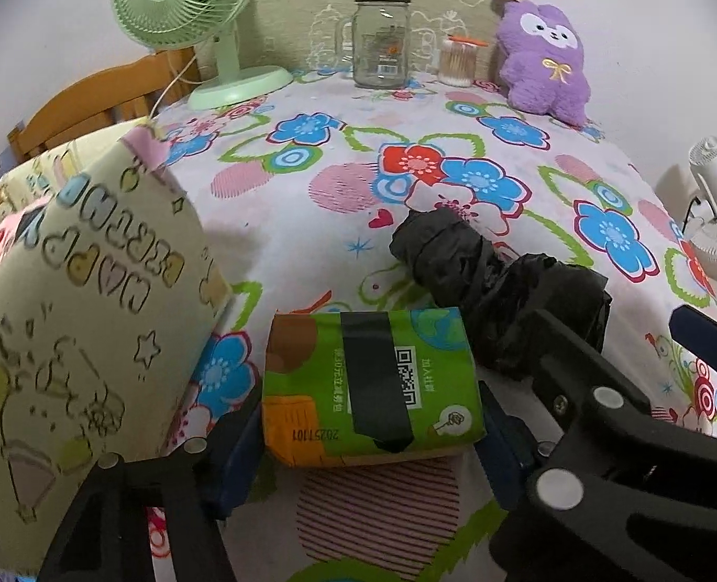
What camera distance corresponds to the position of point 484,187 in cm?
21.1

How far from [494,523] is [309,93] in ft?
1.497

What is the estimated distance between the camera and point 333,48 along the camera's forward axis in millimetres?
441

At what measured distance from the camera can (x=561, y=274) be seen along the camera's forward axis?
0.101 metres

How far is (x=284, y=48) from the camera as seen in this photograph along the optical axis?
0.446m

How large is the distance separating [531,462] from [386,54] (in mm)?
431

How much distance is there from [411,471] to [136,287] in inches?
4.47

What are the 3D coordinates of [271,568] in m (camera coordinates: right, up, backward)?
(-0.032, -0.098, -0.079)

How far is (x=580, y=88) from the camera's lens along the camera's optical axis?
0.964 ft

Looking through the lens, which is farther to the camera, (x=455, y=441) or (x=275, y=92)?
(x=275, y=92)

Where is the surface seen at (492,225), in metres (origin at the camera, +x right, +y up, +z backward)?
(0.083, 0.041, -0.185)

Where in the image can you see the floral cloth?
(313, 204)

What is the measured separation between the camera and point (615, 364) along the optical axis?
12.1 centimetres

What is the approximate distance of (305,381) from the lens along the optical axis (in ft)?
0.339

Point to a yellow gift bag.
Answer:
(78, 309)

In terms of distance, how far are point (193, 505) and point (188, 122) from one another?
0.442m

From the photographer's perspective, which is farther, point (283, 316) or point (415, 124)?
point (415, 124)

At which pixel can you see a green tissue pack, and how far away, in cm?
[371, 382], 10.3 cm

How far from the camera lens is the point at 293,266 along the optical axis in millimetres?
167

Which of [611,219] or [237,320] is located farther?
[611,219]
